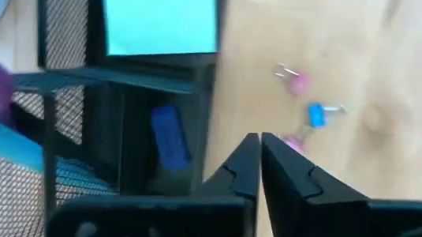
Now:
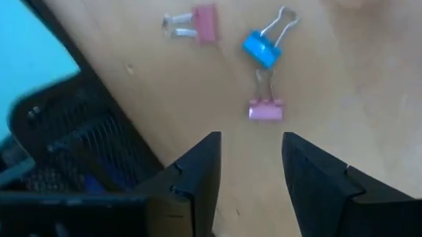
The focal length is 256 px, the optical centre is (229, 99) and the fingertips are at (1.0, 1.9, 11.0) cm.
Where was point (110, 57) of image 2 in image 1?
[234, 58]
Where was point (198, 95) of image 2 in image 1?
[263, 113]
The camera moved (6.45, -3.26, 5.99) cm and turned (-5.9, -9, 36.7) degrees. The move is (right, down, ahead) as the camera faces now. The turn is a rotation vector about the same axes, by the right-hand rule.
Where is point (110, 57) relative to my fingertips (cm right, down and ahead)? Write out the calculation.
Match in image 1: (234, 58)
Lens distortion: small
With the camera's turn undone = (234, 58) rotated by (5.9, 9, -36.7) degrees = (238, 24)
Disparity in x = 238 - 110 = 128 px
Pixels from centre = 238 - 229 = 9 px
Depth = (focal length × move right - pixels from centre × move ahead) / disparity = (256 × 6.45 - 9 × 5.99) / 128 = (1651.2 - 53.91) / 128 = 1597.29 / 128 = 12.5 cm
Right of the camera = (x - centre x) × depth / focal length = (110 - 229) × 12.5 / 256 = -5.8 cm
Down from the camera = (y - centre y) × depth / focal length = (57 - 99) × 12.5 / 256 = -2.1 cm
Offset = (right, down, depth) - fingertips = (-5.8, -2.1, 12.5) - (1.0, 1.9, 11.0) = (-6.8, -4.0, 1.5) cm
Between the fingers? no
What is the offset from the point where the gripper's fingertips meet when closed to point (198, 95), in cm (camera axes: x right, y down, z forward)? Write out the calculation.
Match in image 1: (263, 113)
Lens distortion: small
With the camera's turn undone = (263, 113) rotated by (5.9, 9, -36.7) degrees = (296, 52)
Disparity in x = 296 - 198 = 98 px
Pixels from centre = 296 - 229 = 67 px
Depth = (focal length × move right - pixels from centre × move ahead) / disparity = (256 × 6.45 - 67 × 5.99) / 98 = (1651.2 - 401.33) / 98 = 1249.87 / 98 = 12.8 cm
Right of the camera = (x - centre x) × depth / focal length = (198 - 229) × 12.8 / 256 = -1.6 cm
Down from the camera = (y - centre y) × depth / focal length = (95 - 99) × 12.8 / 256 = -0.2 cm
Offset = (right, down, depth) - fingertips = (-1.6, -0.2, 12.8) - (1.0, 1.9, 11.0) = (-2.6, -2.1, 1.8) cm
Between the fingers? no
